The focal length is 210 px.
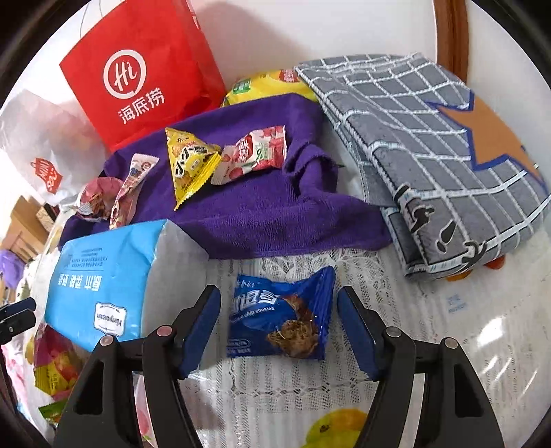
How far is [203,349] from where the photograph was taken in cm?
8.1

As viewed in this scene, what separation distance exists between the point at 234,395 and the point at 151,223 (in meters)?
0.11

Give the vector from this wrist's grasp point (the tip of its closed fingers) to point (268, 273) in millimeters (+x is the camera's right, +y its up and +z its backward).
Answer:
(-8, 11, -9)

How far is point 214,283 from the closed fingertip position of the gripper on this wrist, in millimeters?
49

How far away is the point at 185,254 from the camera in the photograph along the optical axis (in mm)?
120

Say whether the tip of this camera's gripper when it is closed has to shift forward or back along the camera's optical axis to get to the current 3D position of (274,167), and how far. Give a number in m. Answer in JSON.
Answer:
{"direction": "forward", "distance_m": 0.046}

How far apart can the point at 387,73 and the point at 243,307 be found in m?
0.34

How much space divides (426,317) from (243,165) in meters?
0.18

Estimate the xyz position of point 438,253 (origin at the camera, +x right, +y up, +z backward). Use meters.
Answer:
(0.079, -0.009, -0.084)

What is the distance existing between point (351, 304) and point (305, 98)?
235 millimetres

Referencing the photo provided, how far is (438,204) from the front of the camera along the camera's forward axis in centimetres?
9.6

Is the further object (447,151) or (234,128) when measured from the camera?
(234,128)

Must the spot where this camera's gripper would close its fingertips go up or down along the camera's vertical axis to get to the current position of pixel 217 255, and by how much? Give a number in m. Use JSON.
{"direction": "up", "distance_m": 0.022}

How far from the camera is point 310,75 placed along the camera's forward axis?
0.19 metres

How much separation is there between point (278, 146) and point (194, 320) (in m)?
0.15

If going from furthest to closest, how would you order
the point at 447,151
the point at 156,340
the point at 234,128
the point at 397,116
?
the point at 234,128 > the point at 397,116 > the point at 447,151 > the point at 156,340

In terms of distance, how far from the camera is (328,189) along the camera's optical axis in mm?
138

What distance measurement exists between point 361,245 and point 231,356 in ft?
0.35

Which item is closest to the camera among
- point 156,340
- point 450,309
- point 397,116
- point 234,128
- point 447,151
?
point 156,340

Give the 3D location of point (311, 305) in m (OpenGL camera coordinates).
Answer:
(0.017, -0.040, -0.113)

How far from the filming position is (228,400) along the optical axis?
95 millimetres

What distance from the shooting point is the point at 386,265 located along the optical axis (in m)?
0.12

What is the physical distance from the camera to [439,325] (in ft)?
0.30

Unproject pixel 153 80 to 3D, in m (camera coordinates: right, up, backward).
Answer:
(-0.174, 0.212, -0.195)

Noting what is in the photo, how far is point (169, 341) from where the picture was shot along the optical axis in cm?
6.6

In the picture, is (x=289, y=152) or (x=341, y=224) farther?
(x=289, y=152)
